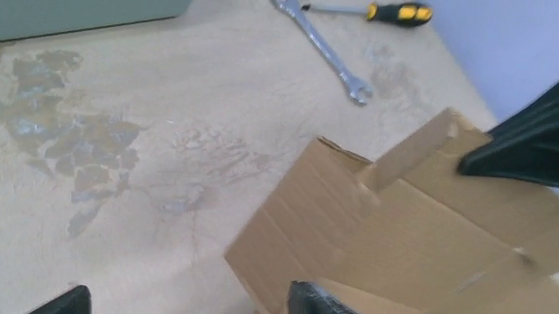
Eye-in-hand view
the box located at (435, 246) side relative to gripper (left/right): Right
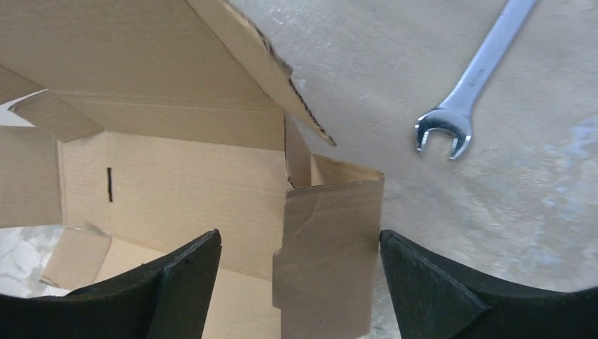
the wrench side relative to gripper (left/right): Right
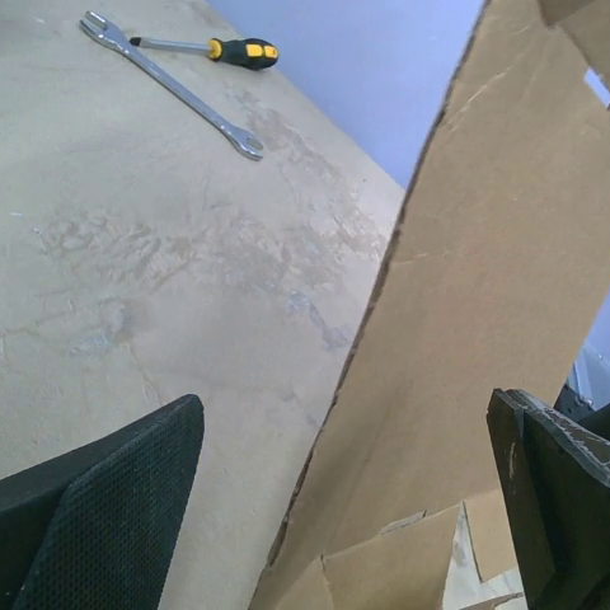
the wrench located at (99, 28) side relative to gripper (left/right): Left
